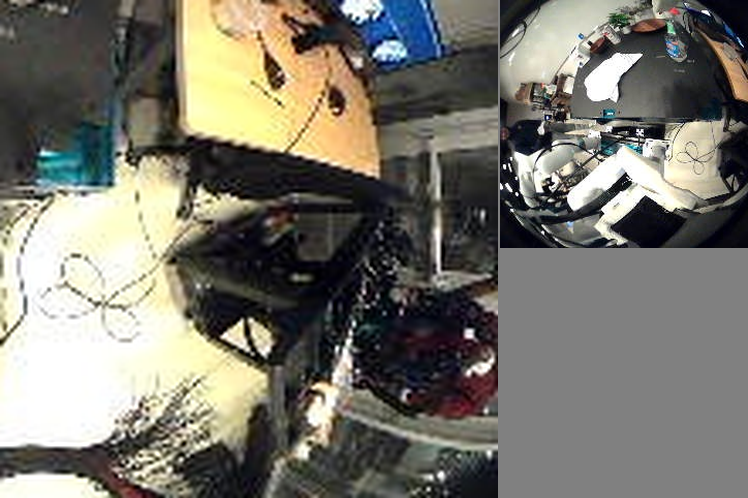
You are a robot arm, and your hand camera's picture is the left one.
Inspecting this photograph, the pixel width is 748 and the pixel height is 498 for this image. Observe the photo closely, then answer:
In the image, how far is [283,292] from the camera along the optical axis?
0.772 metres

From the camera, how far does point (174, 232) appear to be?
4.356 feet

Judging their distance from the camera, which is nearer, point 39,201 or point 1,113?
point 1,113

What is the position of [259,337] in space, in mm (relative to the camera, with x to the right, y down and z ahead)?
(100, 684, 2024)

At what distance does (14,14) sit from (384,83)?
2.458 meters

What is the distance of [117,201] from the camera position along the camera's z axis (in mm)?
1064

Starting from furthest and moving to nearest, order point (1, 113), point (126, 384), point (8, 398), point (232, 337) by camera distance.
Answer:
point (232, 337) > point (126, 384) > point (8, 398) > point (1, 113)

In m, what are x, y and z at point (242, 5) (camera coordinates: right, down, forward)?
(0.027, -0.539, 0.421)

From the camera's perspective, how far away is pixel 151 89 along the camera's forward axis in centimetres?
105.4

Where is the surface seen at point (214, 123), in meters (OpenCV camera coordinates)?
(-0.055, -0.235, 0.443)

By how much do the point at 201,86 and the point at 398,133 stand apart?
55.67 inches

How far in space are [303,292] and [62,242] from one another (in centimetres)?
95.3

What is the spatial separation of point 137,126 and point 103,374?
49.90 inches

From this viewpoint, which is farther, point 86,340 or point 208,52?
point 86,340

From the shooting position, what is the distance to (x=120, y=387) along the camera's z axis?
3.934 feet

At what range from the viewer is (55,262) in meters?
0.883

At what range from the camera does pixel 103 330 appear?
109.3 centimetres

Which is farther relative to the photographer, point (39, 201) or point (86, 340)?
point (86, 340)

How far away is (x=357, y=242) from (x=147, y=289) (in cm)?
98.3

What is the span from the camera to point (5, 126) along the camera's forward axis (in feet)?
0.603

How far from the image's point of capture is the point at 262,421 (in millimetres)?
2204

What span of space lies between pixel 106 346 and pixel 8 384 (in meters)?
0.516

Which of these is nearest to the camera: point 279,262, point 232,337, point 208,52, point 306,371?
point 208,52
